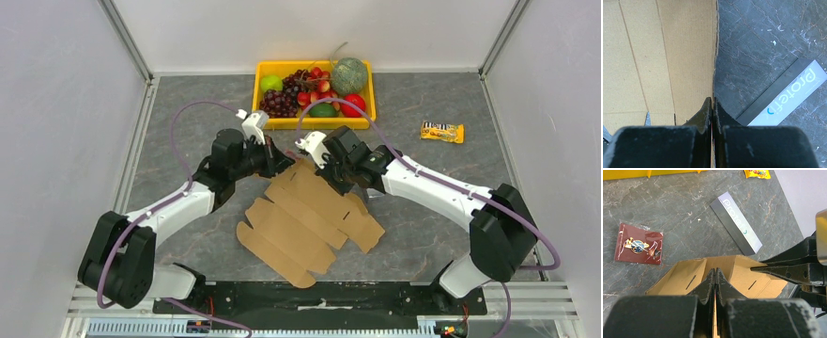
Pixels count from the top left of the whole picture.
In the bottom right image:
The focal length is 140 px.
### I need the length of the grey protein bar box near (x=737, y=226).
16.4 cm

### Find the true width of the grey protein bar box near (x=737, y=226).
5.6 cm

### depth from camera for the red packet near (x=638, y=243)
22.6 cm

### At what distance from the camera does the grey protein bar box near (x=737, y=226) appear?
33.4 cm

